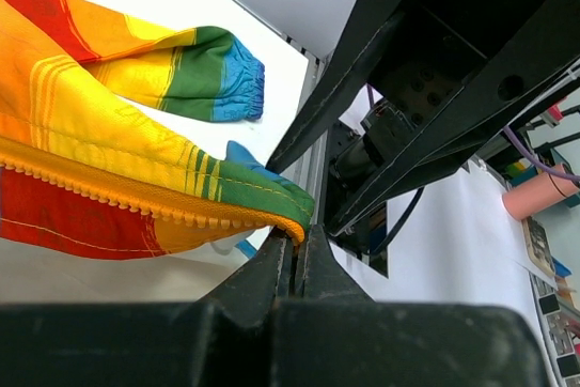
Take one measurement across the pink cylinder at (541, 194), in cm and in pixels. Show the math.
True size: about 6.3 cm
Endpoints: (533, 178), (547, 206)
Size in the image = sqrt((547 - 533)^2 + (206 - 178)^2) = 31 px
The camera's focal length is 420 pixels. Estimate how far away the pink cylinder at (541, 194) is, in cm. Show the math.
Distance = focal length * true size / size in the image = 420 * 6.3 / 31 = 85.4 cm
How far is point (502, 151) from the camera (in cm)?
115.7
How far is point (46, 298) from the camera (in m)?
0.257
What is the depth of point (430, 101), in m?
0.187
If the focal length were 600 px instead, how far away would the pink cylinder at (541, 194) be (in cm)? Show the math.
Distance = focal length * true size / size in the image = 600 * 6.3 / 31 = 121.9 cm
